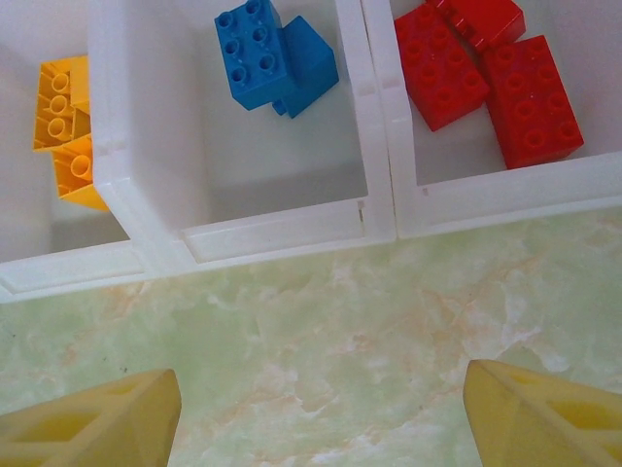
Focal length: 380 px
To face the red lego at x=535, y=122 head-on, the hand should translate 0.111 m to the right and 0.044 m up.
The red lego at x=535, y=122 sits 0.191 m from the camera.
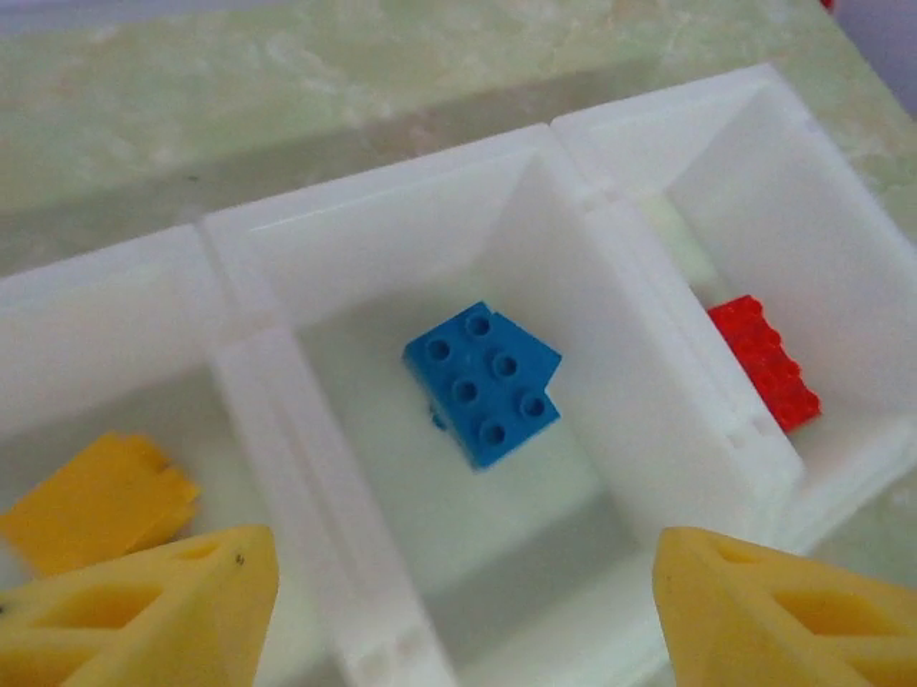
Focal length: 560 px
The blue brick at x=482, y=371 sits 0.185 m from the camera.
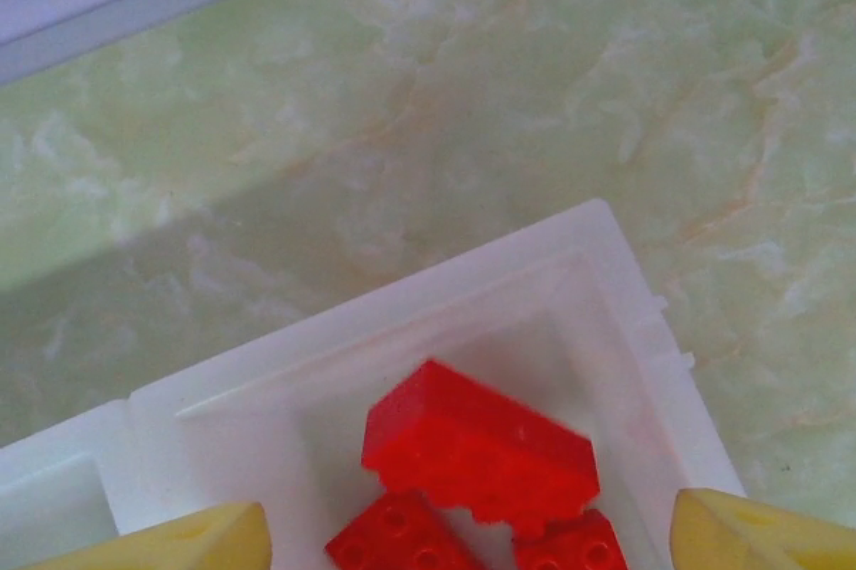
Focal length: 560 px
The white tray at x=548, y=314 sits 0.195 m from the camera.
